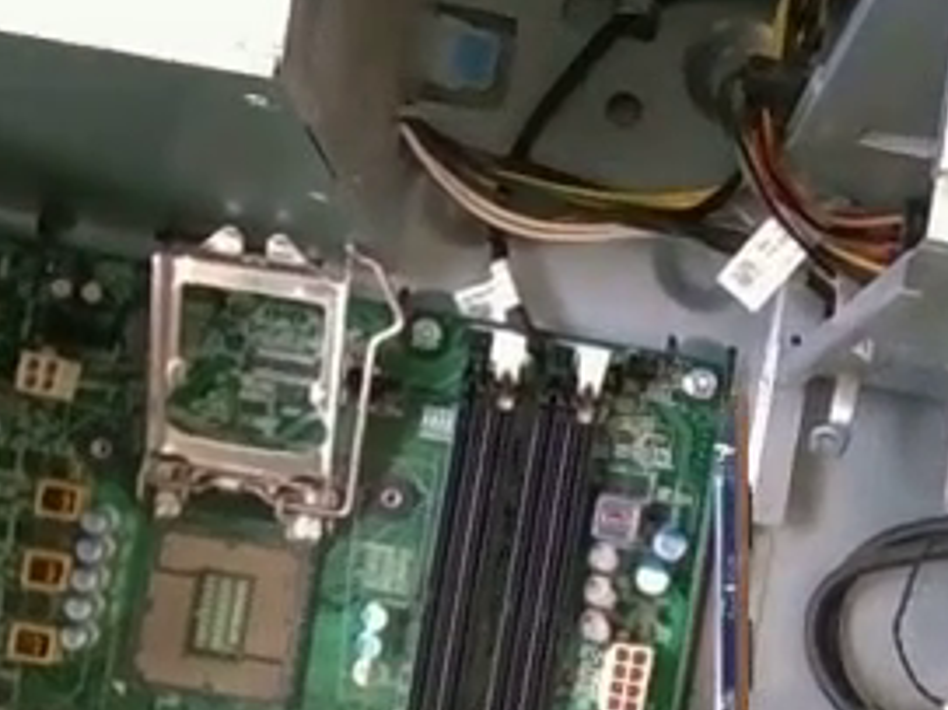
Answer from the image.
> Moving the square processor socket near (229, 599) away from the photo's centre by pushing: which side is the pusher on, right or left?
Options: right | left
right
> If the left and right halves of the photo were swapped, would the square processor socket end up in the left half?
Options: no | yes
no
